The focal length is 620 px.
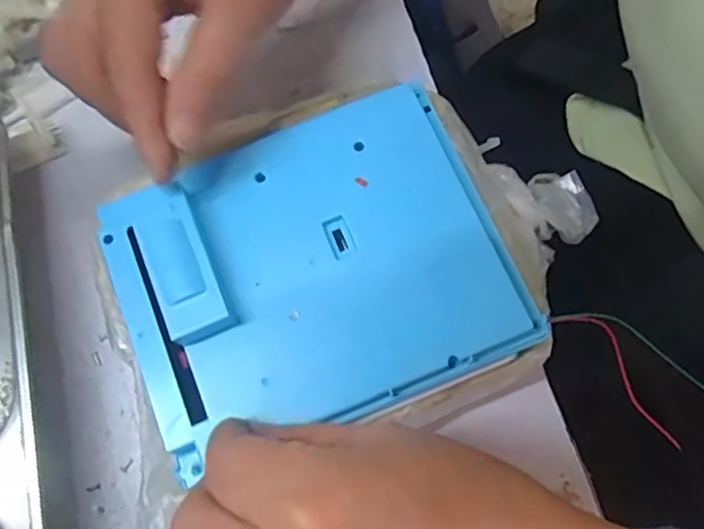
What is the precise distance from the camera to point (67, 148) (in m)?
0.330

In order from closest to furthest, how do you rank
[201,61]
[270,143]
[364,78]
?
[201,61] < [270,143] < [364,78]

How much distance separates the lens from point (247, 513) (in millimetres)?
165

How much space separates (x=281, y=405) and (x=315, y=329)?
32mm

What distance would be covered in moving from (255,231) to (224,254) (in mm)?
16

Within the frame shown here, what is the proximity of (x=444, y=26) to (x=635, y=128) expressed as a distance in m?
0.520

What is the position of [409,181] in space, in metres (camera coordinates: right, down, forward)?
(0.025, -0.035, 0.264)

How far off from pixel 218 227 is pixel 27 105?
162mm

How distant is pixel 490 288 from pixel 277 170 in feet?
0.335

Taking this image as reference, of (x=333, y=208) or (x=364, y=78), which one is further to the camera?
(x=364, y=78)

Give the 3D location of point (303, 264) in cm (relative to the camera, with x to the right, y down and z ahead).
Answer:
(-2.0, 0.0, 25.3)

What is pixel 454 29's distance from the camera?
0.783 meters

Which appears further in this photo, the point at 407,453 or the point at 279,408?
the point at 279,408

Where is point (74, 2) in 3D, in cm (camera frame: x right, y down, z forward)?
(-9.8, -9.2, 21.6)

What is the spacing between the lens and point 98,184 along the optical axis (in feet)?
1.070

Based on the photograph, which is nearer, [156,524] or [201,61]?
[201,61]

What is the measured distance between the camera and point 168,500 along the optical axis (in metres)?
0.252

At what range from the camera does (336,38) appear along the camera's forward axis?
0.357 meters

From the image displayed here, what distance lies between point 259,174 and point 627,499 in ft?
0.981

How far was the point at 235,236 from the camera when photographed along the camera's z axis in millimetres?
257

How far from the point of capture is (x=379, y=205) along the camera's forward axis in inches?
10.27

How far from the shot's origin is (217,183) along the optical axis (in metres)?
0.263

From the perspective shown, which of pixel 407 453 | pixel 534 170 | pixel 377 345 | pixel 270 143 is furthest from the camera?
pixel 534 170
